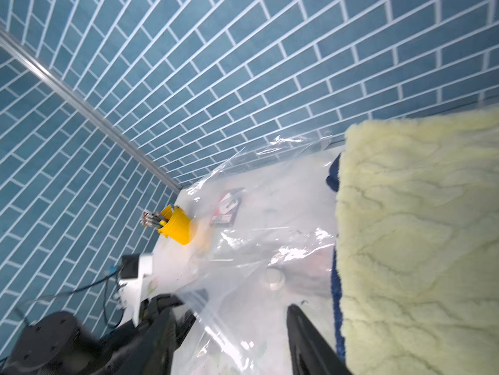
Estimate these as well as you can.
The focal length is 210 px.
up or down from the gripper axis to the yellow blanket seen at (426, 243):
down
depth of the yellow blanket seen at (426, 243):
20.6 centimetres
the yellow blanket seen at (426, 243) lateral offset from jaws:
19.6 centimetres right
